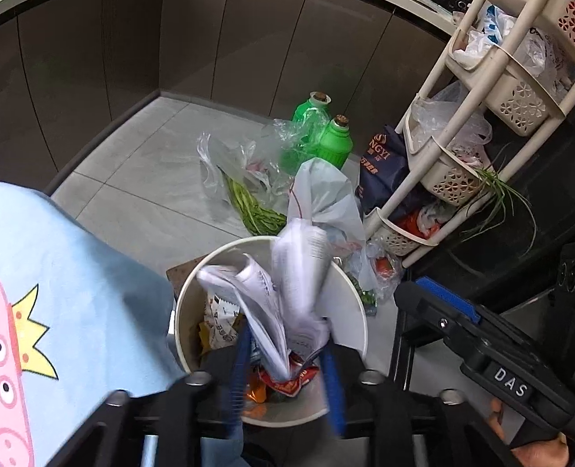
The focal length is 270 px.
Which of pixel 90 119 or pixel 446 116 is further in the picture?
pixel 90 119

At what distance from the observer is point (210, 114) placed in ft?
3.829

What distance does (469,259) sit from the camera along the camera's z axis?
66.7 centimetres

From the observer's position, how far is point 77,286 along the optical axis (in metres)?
0.127

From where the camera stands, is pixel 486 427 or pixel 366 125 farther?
pixel 366 125

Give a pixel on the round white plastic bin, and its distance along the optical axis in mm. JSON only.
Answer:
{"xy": [351, 302], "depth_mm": 290}

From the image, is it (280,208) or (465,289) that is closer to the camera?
(465,289)

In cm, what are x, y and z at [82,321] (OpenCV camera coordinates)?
(-11.9, 4.7, 11.7)

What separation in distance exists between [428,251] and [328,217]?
348 mm

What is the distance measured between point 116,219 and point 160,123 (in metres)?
0.550

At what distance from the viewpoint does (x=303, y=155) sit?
2.494 feet

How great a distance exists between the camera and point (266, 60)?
3.086 ft

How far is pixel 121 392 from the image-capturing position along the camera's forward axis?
64 mm

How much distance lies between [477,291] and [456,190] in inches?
10.17

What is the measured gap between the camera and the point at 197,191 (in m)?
0.901

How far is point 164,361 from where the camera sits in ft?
0.438

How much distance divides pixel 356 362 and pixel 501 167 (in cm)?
70.1

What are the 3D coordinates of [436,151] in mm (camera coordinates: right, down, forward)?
(338, -195, 531)
